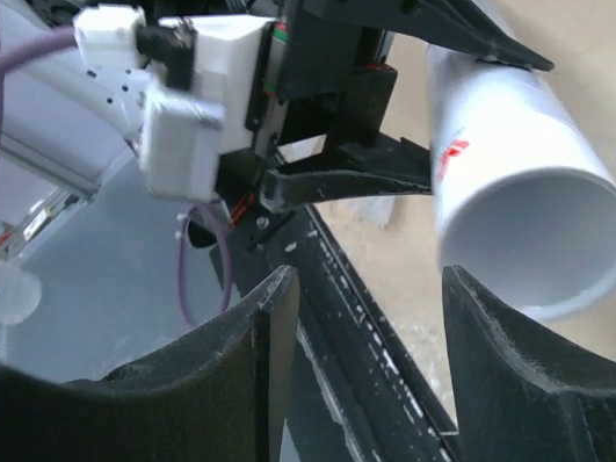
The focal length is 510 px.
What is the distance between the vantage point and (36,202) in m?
1.00

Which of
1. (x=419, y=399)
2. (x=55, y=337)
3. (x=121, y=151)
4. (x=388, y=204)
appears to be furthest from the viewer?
(x=121, y=151)

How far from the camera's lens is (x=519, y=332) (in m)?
0.09

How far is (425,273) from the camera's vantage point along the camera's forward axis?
0.44 metres

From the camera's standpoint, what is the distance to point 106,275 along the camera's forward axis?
2.414 ft

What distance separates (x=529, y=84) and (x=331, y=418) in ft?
1.04

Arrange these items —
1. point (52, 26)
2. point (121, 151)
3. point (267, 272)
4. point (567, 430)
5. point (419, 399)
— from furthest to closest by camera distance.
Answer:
point (121, 151) > point (267, 272) > point (419, 399) > point (52, 26) > point (567, 430)

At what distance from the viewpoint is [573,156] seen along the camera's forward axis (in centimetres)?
15.0

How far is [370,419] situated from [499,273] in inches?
10.44

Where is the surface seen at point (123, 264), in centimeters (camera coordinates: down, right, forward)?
(4.4, -24.6, 72.1)

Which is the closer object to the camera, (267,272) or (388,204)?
(388,204)

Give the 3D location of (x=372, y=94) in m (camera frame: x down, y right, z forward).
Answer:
(-0.074, 0.036, 0.272)

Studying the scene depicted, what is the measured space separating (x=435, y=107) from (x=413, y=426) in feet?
0.84

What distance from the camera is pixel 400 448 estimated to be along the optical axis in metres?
0.38

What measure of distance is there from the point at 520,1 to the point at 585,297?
0.44 m

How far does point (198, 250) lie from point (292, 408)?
0.25 m

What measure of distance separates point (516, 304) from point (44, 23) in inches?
12.31

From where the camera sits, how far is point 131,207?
0.78m

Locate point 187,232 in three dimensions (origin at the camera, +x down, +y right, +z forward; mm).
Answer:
(2, -148, 655)

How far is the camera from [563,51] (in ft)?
1.45

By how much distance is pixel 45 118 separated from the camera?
787 millimetres

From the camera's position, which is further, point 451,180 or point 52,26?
point 52,26
